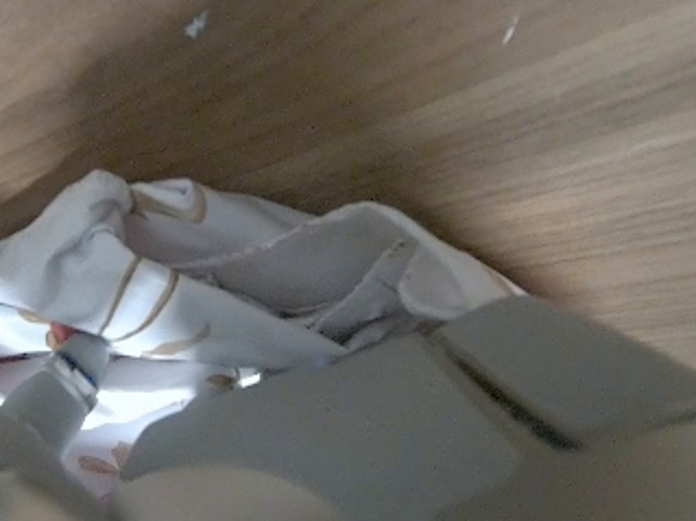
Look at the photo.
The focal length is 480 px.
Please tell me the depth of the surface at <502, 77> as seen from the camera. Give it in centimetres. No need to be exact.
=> approx. 13 centimetres
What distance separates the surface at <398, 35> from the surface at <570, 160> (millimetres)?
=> approx. 62 millimetres
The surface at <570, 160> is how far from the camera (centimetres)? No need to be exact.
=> approx. 15 centimetres
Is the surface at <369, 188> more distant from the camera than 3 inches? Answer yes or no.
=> yes
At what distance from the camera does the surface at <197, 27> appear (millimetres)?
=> approx. 109 millimetres
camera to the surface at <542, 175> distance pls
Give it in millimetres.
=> approx. 157 millimetres
